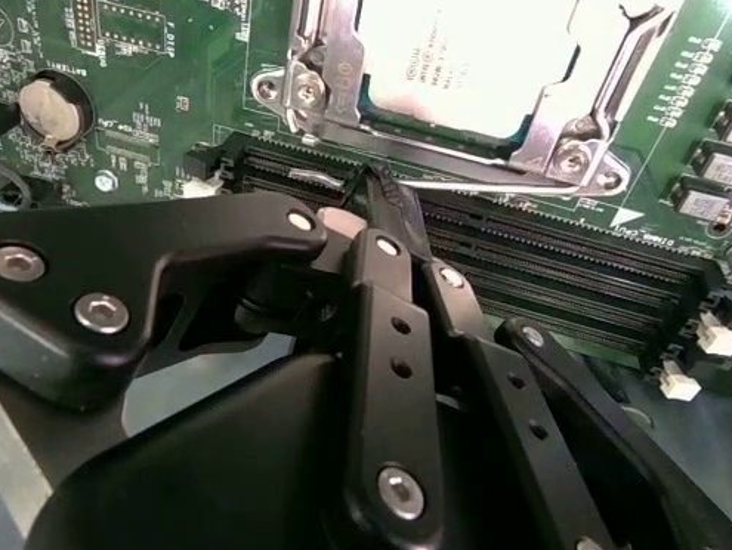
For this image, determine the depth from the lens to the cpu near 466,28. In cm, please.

Around 13.1 cm.

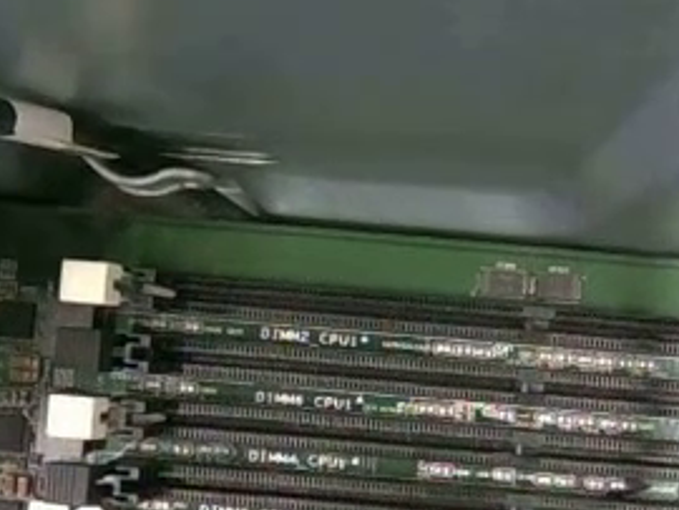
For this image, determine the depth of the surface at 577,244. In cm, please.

Around 17.0 cm.

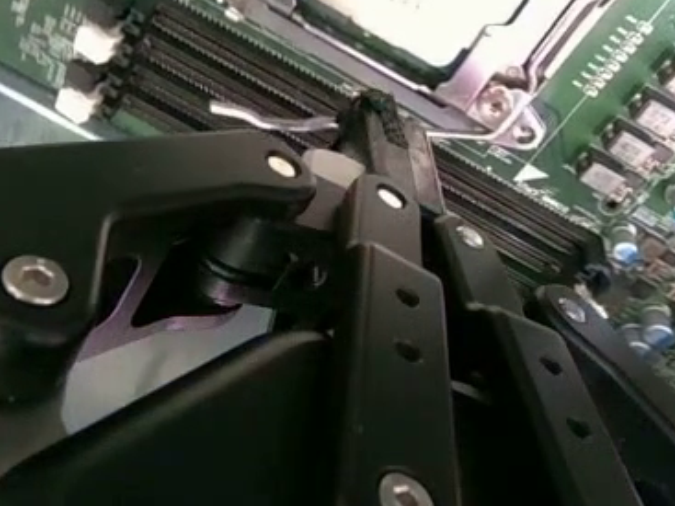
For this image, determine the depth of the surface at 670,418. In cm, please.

Around 10.7 cm.

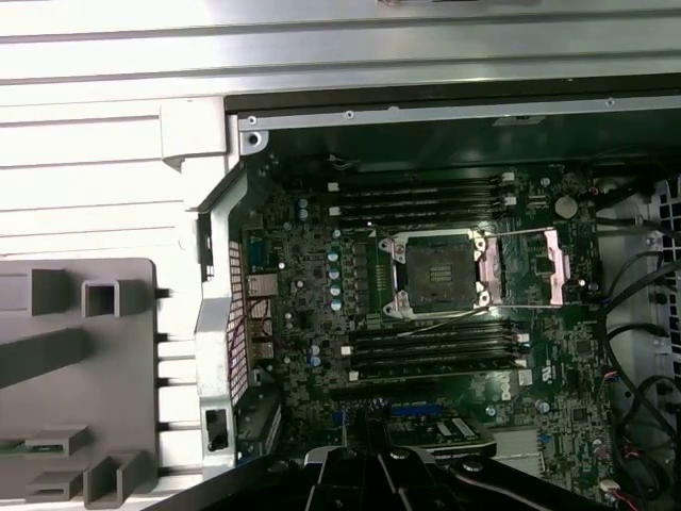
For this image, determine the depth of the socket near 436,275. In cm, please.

Around 36.2 cm.

